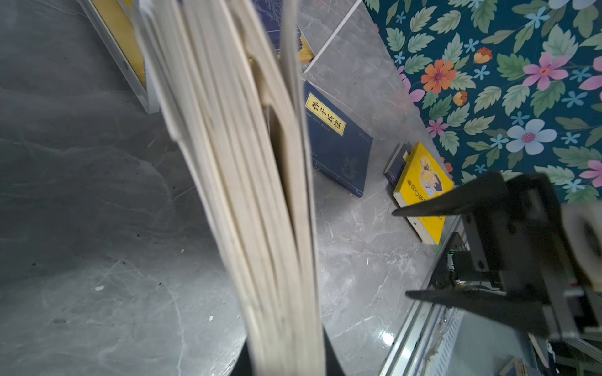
Checking: how far is pixel column 384, row 328 from my camera right now? -> 35.2 cm
What depth does the camera see pixel column 181, row 347 at? -> 20.7 cm
how much further back is pixel column 515, row 39 compared to pixel column 124, row 320 -> 32.4 cm
Tell me if pixel column 265, row 330 is nearer to the camera than 3 cm. (Y/N) -> N
Can you tell how far pixel column 515, row 182 is from the camera? -> 16.7 cm
Pixel column 135, row 231 closer than 34 cm to the lens? (Y/N) -> Y
Please compute the straight-line distance between pixel column 515, row 39 and pixel column 181, row 347. -> 87.8 cm
